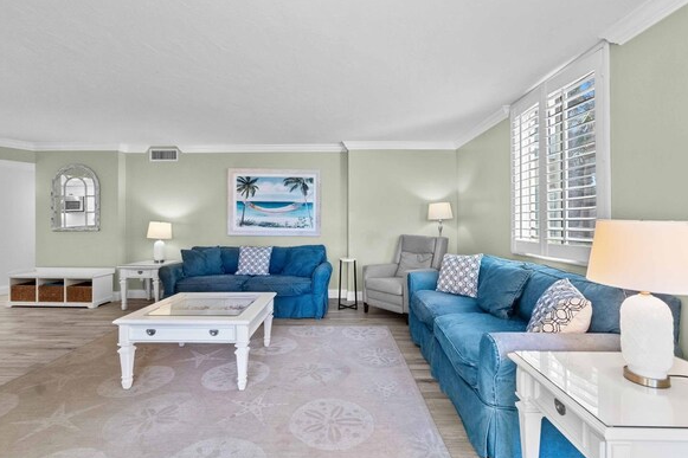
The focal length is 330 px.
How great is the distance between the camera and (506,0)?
68.5 inches

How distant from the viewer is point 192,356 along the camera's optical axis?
3.04 metres

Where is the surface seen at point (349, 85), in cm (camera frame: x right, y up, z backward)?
(5, 128, -292)

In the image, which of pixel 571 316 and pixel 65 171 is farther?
pixel 65 171

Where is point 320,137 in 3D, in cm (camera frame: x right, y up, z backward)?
(-34, 132, -477)

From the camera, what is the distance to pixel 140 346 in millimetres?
3285

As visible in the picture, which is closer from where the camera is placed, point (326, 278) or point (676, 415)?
point (676, 415)

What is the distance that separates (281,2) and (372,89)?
4.37ft

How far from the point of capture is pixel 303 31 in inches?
81.8

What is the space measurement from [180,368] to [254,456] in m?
1.36

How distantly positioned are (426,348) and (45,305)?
525cm

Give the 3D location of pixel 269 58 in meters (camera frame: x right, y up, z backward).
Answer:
(-0.55, 1.27, -2.44)

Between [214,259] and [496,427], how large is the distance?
409cm

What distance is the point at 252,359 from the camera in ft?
9.77

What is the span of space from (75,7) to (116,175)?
3.94 metres

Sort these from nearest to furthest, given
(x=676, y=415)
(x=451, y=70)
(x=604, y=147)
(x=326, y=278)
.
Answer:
(x=676, y=415) → (x=604, y=147) → (x=451, y=70) → (x=326, y=278)

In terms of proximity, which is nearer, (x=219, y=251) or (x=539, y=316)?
(x=539, y=316)

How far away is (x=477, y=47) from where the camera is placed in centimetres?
224

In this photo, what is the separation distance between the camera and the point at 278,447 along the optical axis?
1.83 m

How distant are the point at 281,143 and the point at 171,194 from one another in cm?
196

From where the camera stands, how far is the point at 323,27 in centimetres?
203

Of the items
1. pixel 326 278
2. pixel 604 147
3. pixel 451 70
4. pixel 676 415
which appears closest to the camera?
pixel 676 415

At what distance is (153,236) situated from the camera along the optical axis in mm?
4923
